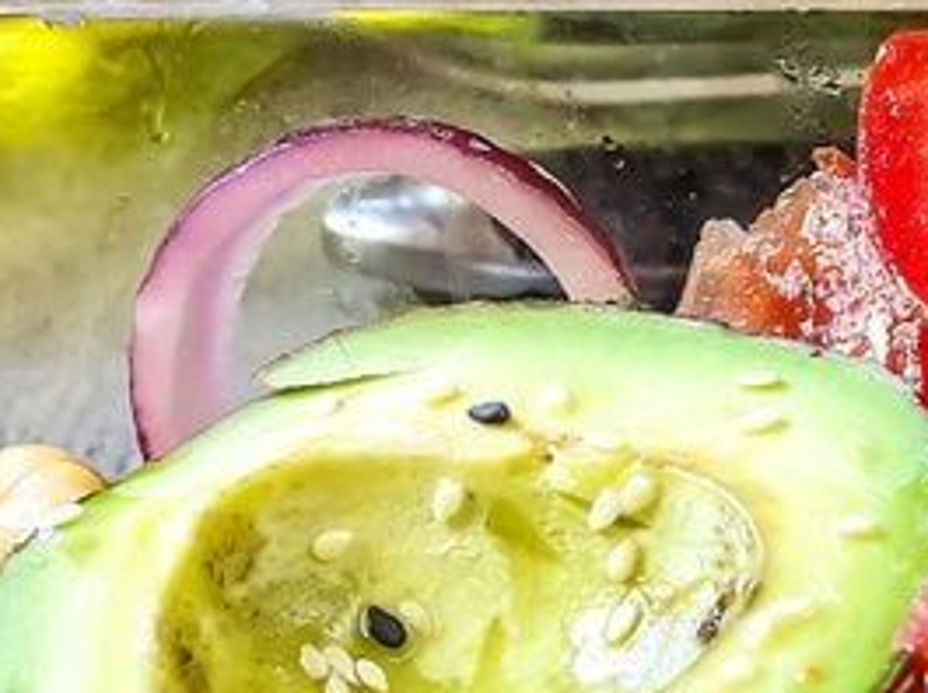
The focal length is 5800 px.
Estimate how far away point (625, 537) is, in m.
0.404
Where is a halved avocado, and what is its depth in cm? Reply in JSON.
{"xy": [439, 635], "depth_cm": 40.4}
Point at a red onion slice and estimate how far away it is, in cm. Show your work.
Location: (250, 215)
Endpoints: (134, 323), (541, 169)
Size in the image = sqrt((541 - 134)^2 + (323 - 169)^2) = 435 px
True size ≈ 3.4 cm
Distance from the camera = focal length * true size / size in the image = 5800 * 3.4 / 435 = 45.3 cm
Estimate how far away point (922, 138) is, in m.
0.435
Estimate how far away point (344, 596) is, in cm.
40.7
